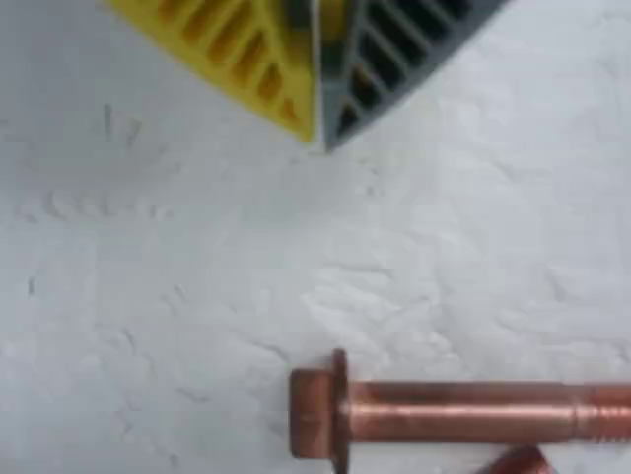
quick q: point (217, 249) under 300 mm from the cam?
Answer:
yes
quick q: point (192, 212) under 400 mm from the cam?
Answer:
yes
quick q: point (162, 319) under 80 mm from the cam?
Answer:
no
quick q: point (404, 446) under 64 mm from the cam?
Answer:
no
quick q: point (349, 256) under 310 mm from the cam?
Answer:
yes
quick q: point (212, 314) under 330 mm from the cam?
Answer:
yes
What's the camera's distance to point (128, 360)? No need to be exact.
Answer:
roughly 148 mm
